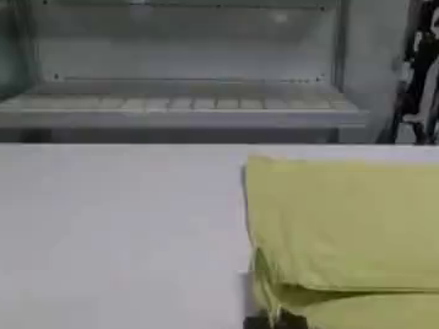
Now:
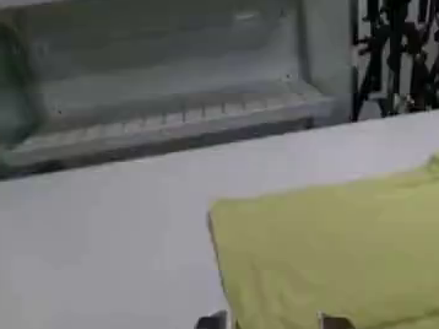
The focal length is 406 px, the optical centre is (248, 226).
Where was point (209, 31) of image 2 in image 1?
[238, 14]
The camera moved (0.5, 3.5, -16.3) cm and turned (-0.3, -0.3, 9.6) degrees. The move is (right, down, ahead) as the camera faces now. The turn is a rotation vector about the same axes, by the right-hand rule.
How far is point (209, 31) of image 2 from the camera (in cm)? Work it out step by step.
Same point in image 1: (238, 14)
Lens distortion: small
Corrected for the turn = (238, 14) rotated by (0.3, 0.3, -9.6) degrees = (205, 16)
Parallax in y = 16 − 31 = -15 px
Pixels from centre = 16 − 226 = -210 px
Depth = (focal length × move down − pixels from centre × move ahead) ÷ parallax = (406 × 3.5 − (-210) × (-16.3)) ÷ (-15) = (1421 − 3423) ÷ (-15) = -2002 ÷ (-15) = 133.5 cm
